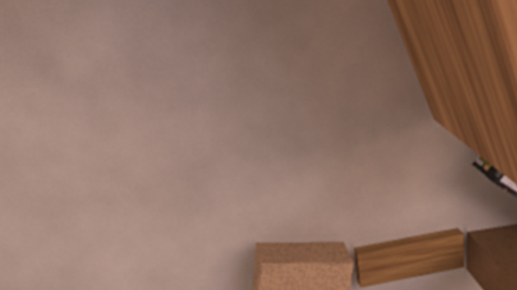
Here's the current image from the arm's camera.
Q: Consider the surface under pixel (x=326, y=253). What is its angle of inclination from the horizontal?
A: About 90°.
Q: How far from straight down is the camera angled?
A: About 21°.
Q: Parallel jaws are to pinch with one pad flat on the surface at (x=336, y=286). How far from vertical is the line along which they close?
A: About 0°.
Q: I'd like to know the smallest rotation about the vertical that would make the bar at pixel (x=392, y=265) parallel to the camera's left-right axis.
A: About 9°.
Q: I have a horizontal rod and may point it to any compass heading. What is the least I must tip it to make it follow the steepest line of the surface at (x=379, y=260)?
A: About 0°.
